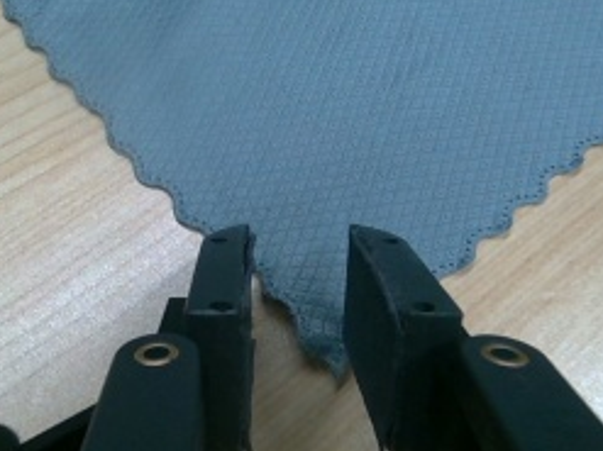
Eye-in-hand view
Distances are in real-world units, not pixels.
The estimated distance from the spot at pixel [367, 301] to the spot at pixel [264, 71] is 80 mm.
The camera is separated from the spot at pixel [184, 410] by 56 mm.
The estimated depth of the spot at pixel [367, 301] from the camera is 84 mm.
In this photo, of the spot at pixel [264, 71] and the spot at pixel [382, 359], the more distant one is the spot at pixel [264, 71].
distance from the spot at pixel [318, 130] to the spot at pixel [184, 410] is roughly 91 mm
